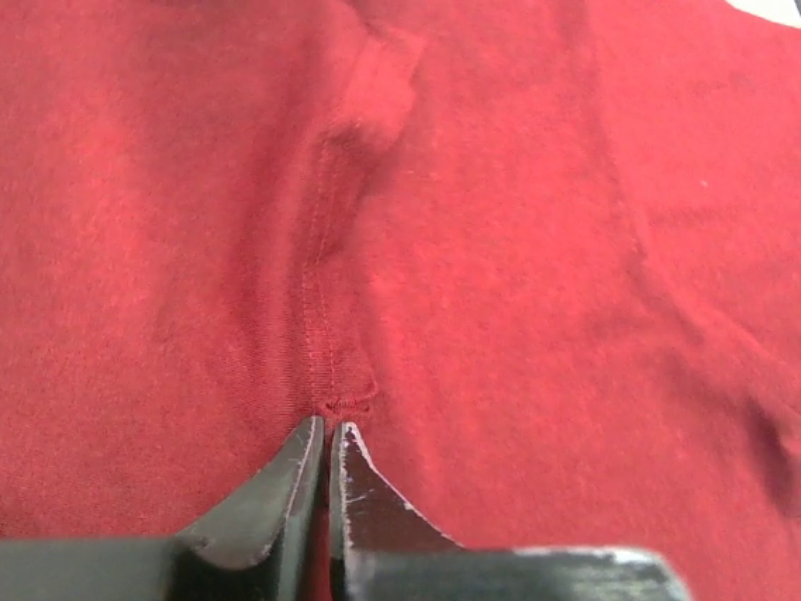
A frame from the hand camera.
**Question:** How far left/right must the TCP travel to sit in line with the cloth at <489, 232>?
**Answer:** right 5.4 centimetres

**Question:** What's the distance from my viewpoint to the cloth at <489, 232>?
**Answer:** 19.2 centimetres

